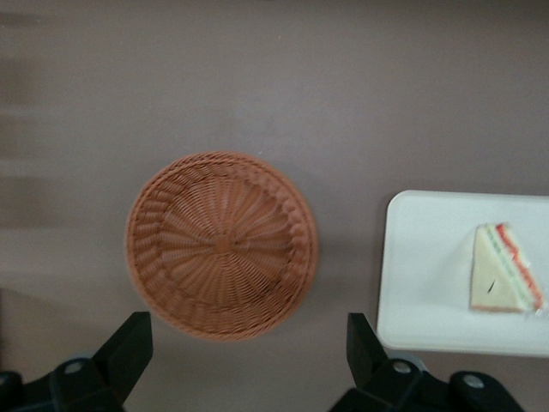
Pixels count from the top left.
> Give the pixel coordinates of the reddish-brown woven basket.
<221, 245>
> Report the depth value at point <348, 14>. (Unit: centimetres)
around 51.4 cm
> is there a cream tray here
yes
> Point to the sandwich, then give the depth in centimetres.
<506, 270>, 48.9 cm
> Point <116, 107> closer than 80 cm to the lens?
yes
